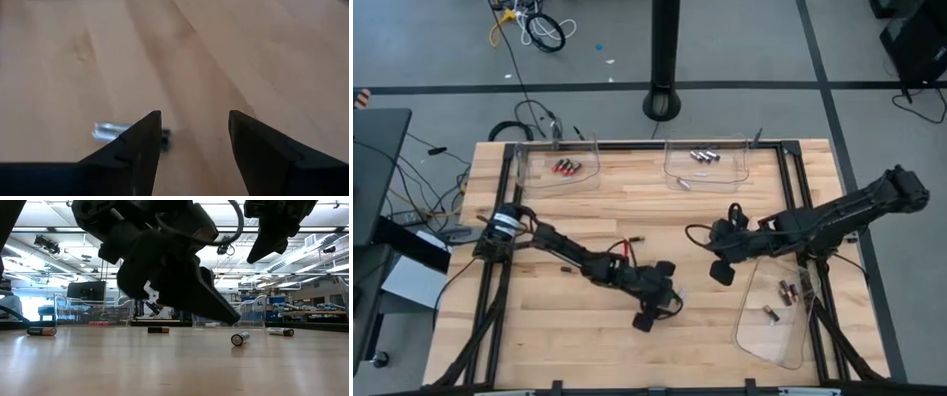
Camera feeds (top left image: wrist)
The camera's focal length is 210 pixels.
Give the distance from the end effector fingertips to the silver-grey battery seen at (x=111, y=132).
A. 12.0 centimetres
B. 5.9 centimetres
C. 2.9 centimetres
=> B
